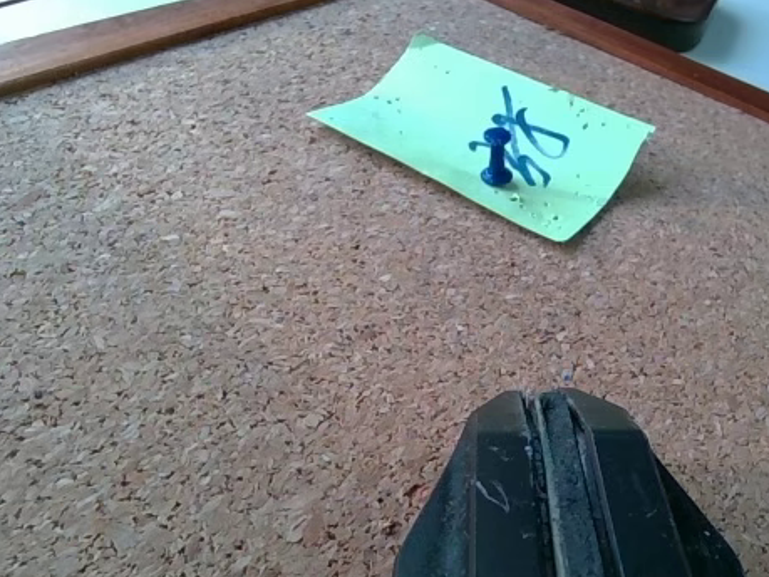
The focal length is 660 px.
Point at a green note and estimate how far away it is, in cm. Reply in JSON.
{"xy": [429, 111], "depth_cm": 18.1}
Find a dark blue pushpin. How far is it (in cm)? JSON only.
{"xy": [496, 175], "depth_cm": 16.3}
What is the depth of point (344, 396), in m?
0.113
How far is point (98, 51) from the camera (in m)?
0.170
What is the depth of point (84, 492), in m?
0.094
